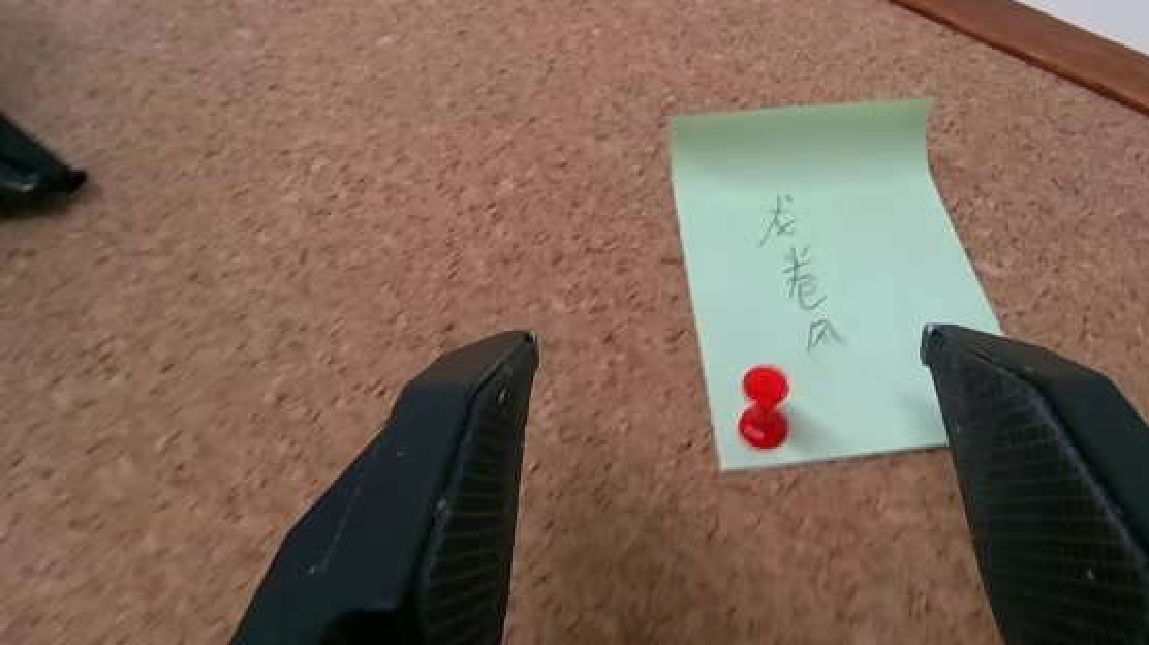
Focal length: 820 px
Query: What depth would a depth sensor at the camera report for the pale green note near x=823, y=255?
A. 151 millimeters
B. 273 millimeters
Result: A.
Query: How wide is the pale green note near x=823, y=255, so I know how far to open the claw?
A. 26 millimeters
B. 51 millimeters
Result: B.
